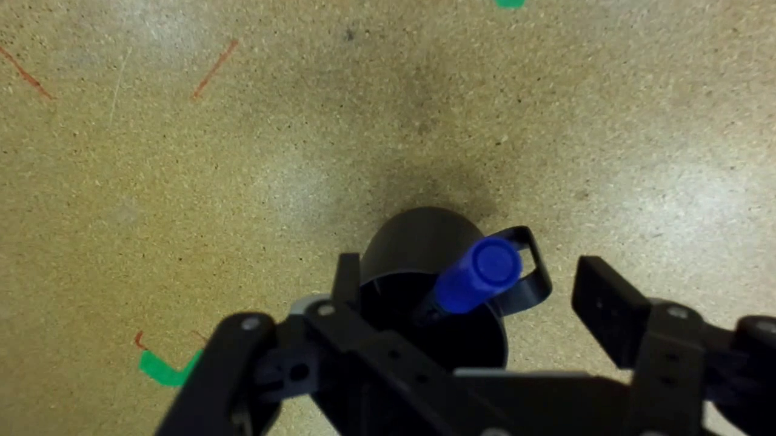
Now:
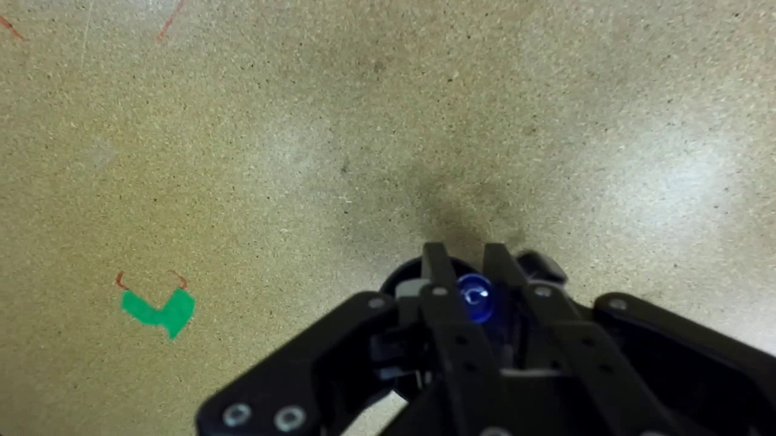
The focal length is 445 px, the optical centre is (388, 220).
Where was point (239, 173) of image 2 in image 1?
[270, 233]
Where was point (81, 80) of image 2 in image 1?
[108, 139]
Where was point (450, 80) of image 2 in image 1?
[498, 143]
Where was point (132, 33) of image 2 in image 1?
[164, 93]
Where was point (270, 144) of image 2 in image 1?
[305, 205]
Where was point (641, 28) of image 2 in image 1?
[703, 95]
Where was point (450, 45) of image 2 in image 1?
[499, 108]
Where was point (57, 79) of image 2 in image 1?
[84, 137]
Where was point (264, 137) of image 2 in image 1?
[298, 198]
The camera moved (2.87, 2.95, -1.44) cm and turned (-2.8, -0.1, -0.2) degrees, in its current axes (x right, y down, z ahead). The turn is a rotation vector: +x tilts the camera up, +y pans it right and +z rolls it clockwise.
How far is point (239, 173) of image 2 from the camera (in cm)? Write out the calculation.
Same point in image 1: (270, 233)
Lens distortion: small
Without the rotation = (270, 233) rotated by (2.8, 0.1, 0.2) degrees = (271, 211)
Shift in y = 211 - 173 = 38 px
Pixels from centre = 211 - 220 = -9 px
Depth = (focal length * move down - pixels from centre * move ahead) / shift = (445 * 2.95 - (-9) * (-1.44)) / 38 = (1312.75 - 12.96) / 38 = 1299.79 / 38 = 34.2 cm
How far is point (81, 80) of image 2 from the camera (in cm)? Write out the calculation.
Same point in image 1: (108, 139)
Lens distortion: small
Without the rotation = (108, 139) rotated by (2.8, 0.1, 0.2) degrees = (107, 115)
Shift in y = 115 - 80 = 35 px
Pixels from centre = 115 - 220 = -105 px
Depth = (focal length * move down - pixels from centre * move ahead) / shift = (445 * 2.95 - (-105) * (-1.44)) / 35 = (1312.75 - 151.2) / 35 = 1161.55 / 35 = 33.2 cm
